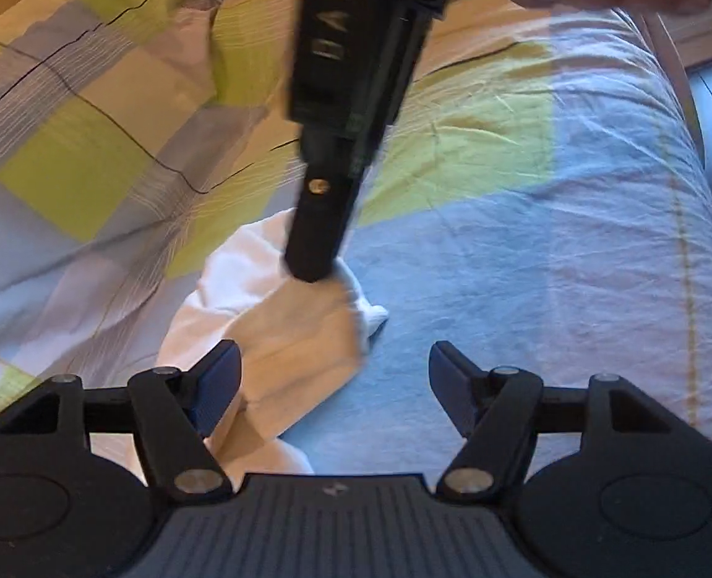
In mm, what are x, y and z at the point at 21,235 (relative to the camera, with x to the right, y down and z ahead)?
(-353, -47, 395)

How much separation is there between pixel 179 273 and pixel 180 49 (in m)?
0.39

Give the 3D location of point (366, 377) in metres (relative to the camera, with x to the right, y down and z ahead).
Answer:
(0.006, 0.046, 0.238)

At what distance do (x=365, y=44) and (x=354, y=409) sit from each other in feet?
0.60

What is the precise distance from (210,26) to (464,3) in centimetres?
41.2

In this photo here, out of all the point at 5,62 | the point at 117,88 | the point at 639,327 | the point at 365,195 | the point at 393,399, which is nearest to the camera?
the point at 639,327

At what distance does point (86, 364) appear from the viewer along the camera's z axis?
16.53 inches

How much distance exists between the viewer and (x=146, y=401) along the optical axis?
86mm

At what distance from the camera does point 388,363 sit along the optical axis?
0.24 meters

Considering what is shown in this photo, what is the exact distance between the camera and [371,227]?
0.32 metres

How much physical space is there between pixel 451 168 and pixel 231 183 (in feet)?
1.12

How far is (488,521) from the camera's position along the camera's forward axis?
0.06 metres

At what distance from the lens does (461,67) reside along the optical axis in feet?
1.22

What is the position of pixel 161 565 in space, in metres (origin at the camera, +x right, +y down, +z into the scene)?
(-0.022, 0.033, 0.044)

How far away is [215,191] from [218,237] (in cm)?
12.3

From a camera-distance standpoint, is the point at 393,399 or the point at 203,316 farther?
the point at 203,316

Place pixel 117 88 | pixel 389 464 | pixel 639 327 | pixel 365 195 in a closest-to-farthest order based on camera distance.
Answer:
1. pixel 639 327
2. pixel 389 464
3. pixel 365 195
4. pixel 117 88

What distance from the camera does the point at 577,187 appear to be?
231 millimetres

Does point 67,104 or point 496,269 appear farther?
point 67,104

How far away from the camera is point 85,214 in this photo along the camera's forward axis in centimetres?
46.3

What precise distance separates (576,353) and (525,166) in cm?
13.0

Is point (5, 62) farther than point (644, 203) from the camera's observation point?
Yes

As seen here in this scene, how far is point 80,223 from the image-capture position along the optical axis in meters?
0.46
